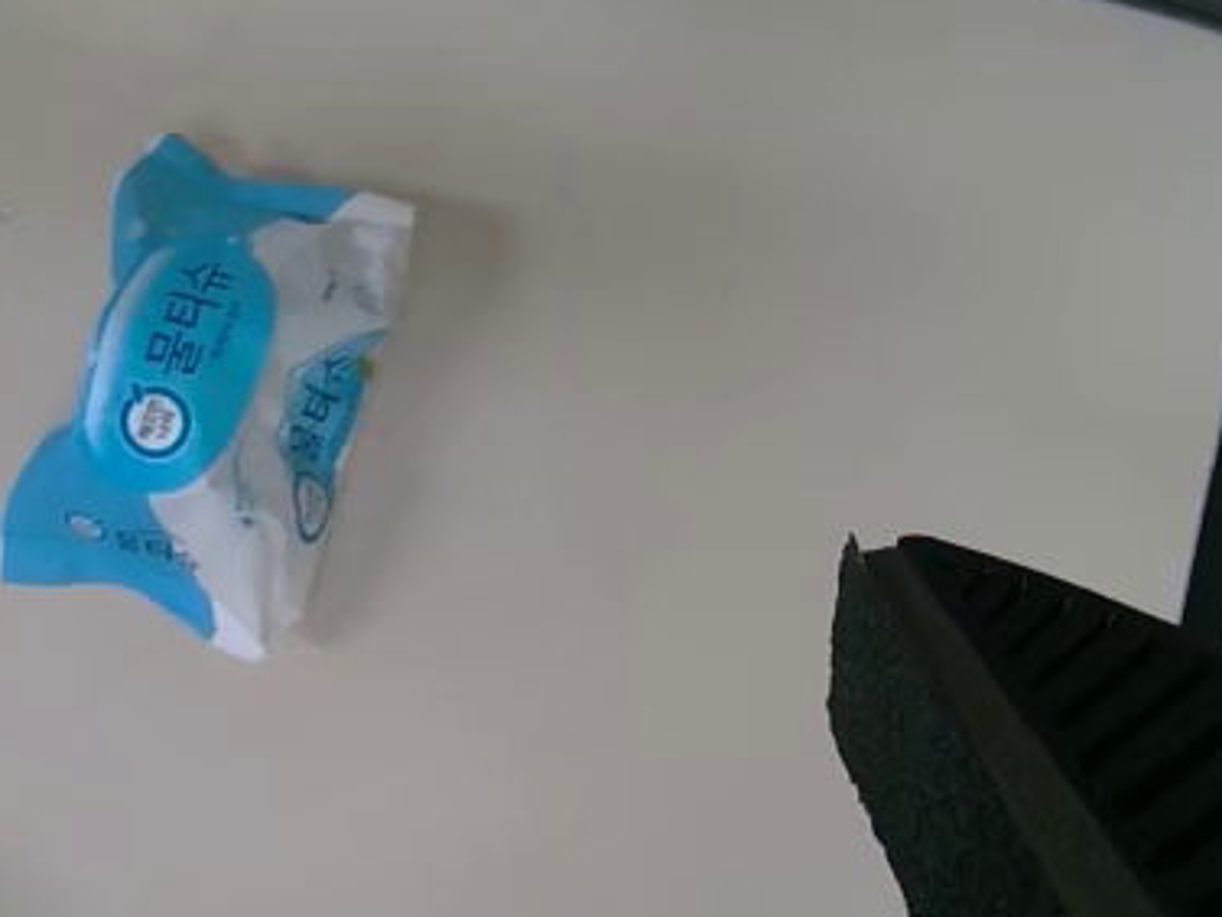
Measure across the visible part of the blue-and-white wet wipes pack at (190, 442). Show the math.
Physical span ≈ 12.8 cm
Opposite edges: (143, 593), (273, 185)
Span in pixels = √((273 - 143)² + (593 - 185)²) = 428 px
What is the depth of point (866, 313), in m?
0.401
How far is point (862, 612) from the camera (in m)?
0.109
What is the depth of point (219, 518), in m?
0.340
